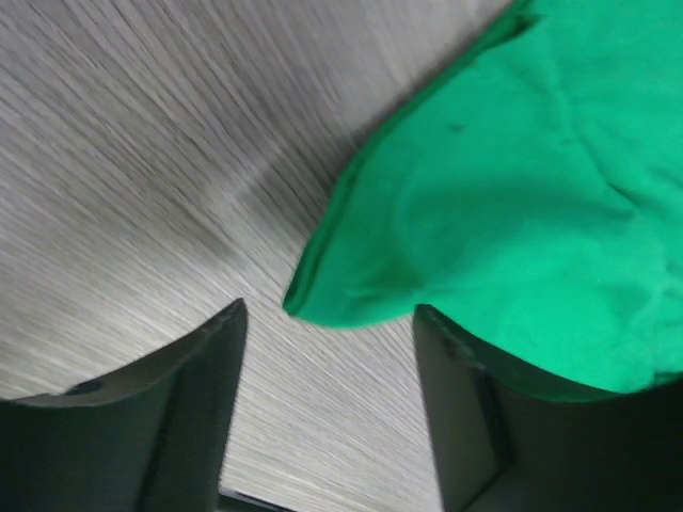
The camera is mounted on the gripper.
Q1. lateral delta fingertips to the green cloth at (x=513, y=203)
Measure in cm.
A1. Right: 8.0 cm

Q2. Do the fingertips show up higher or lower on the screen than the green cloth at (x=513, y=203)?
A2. Lower

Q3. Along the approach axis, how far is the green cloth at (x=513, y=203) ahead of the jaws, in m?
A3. 0.056 m

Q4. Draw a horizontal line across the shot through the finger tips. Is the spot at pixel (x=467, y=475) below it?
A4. Yes

